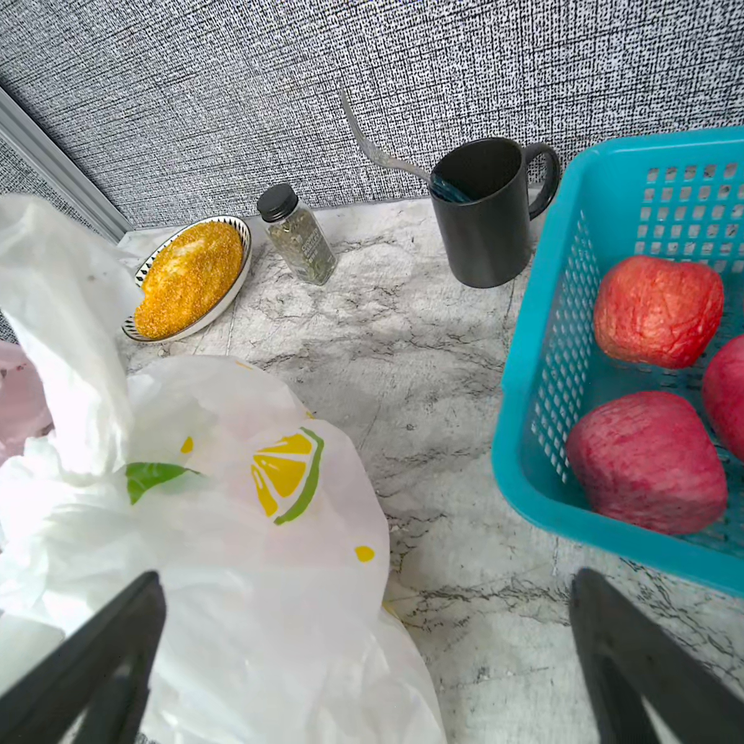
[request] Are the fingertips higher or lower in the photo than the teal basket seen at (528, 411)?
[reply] In the photo, the fingertips appear lower than the teal basket seen at (528, 411).
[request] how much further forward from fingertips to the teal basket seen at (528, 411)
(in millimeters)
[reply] It's 128 mm.
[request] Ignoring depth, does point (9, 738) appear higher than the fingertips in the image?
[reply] No.
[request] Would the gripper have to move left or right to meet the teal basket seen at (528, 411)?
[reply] Pretty sure it's right.
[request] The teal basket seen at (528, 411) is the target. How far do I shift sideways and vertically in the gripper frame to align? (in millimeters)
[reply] Shift 85 mm right and 36 mm down.
